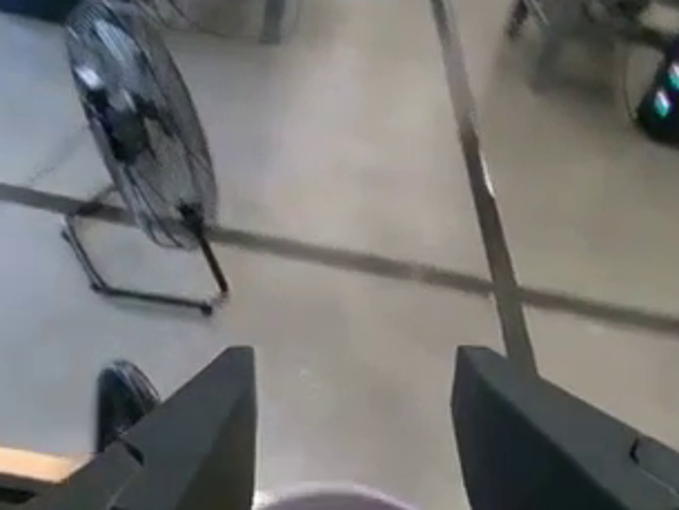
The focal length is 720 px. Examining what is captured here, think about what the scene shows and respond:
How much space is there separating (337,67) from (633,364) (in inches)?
61.00

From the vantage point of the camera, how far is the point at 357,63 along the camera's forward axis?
2.841 m

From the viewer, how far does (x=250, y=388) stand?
88 mm

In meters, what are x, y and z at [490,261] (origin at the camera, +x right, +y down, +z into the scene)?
(0.411, 0.018, 2.010)

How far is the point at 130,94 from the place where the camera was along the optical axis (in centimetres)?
136.1

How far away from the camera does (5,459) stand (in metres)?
0.293

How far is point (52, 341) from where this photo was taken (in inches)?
55.91

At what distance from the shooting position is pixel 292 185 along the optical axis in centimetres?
206.3

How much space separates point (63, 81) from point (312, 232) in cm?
97.9

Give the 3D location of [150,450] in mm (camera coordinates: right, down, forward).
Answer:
(-18, 19, 69)

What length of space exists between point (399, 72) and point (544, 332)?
1409 mm

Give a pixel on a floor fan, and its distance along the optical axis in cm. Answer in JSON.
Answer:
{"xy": [136, 128], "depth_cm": 139.6}

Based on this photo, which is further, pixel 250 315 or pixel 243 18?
pixel 243 18

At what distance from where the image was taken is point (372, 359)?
5.266 ft

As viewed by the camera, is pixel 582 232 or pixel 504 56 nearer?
pixel 582 232

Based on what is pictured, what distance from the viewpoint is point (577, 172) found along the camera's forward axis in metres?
2.545

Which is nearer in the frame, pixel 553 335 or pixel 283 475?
pixel 283 475

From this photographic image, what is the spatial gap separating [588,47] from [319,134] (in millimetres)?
1851
